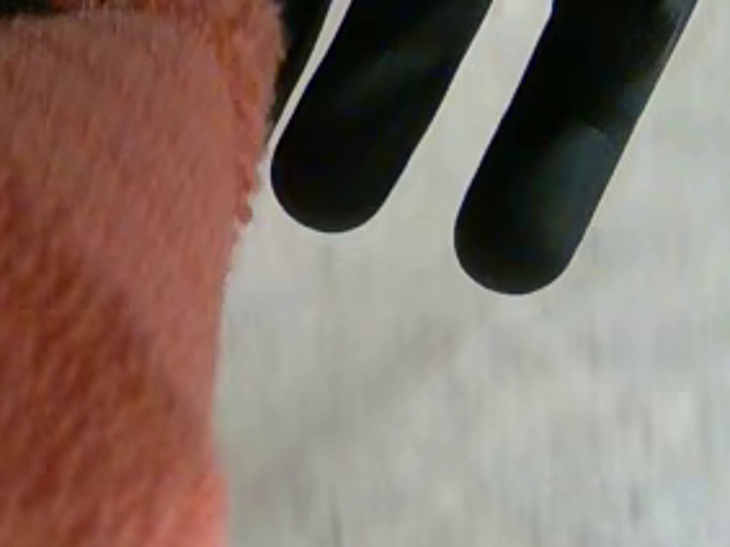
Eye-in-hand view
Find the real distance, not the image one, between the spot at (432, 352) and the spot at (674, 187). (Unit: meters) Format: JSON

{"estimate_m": 0.202}

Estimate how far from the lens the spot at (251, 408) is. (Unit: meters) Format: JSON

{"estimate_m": 0.698}

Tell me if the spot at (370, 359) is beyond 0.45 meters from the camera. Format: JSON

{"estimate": true}

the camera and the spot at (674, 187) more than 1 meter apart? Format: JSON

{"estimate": false}

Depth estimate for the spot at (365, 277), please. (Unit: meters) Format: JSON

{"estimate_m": 0.728}

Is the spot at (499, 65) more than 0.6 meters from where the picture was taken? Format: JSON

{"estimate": true}

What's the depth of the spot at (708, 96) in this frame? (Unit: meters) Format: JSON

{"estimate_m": 0.756}

